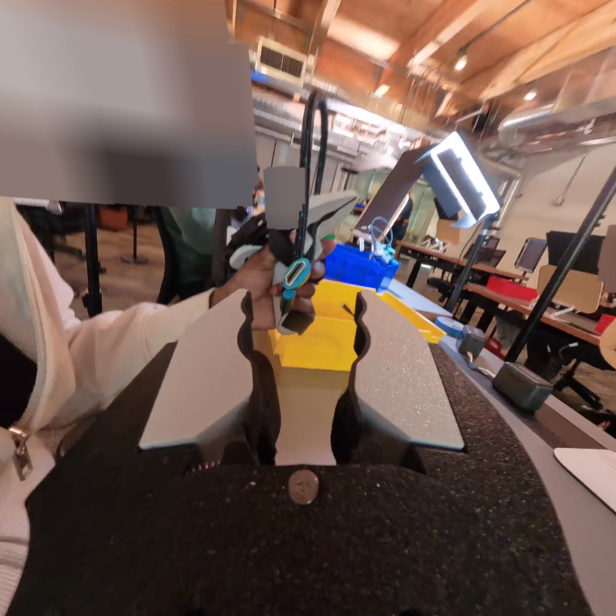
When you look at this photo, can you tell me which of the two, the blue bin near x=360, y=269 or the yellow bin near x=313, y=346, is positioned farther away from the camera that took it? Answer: The blue bin.
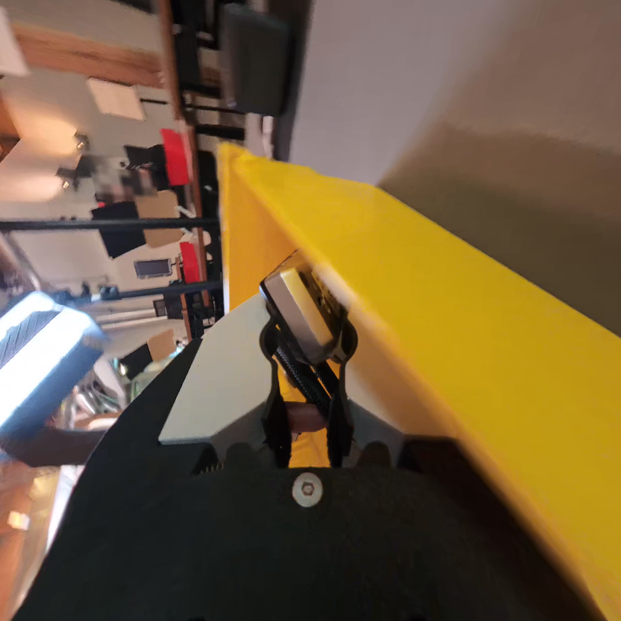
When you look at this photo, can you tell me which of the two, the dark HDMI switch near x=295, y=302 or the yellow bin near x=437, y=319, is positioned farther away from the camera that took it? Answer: The dark HDMI switch.
